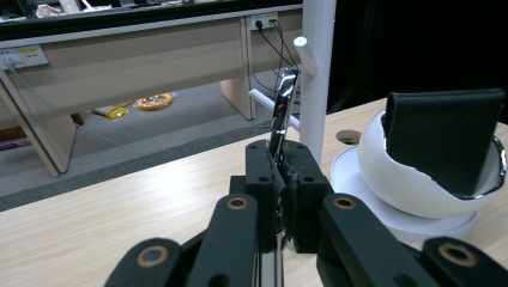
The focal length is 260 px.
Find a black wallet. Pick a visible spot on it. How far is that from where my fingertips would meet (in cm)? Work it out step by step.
Where the fingertips would meet: at (276, 160), depth ≈ 11.4 cm
Black wallet: at (440, 123), depth ≈ 24.7 cm
Forward = object depth - fingertip depth = 24.7 - 11.4 = 13.3 cm
Right of the fingertips ≈ 16.8 cm
Down from the fingertips ≈ -2.7 cm
Straight-line distance = √(forward² + right² + down²) = √(13.3² + 16.8² + (-2.7)²) = 21.6 cm
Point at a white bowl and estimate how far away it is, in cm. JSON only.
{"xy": [403, 185], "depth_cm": 24.5}
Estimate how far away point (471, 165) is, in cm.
25.8
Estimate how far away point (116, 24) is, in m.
1.03
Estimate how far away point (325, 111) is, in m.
0.20
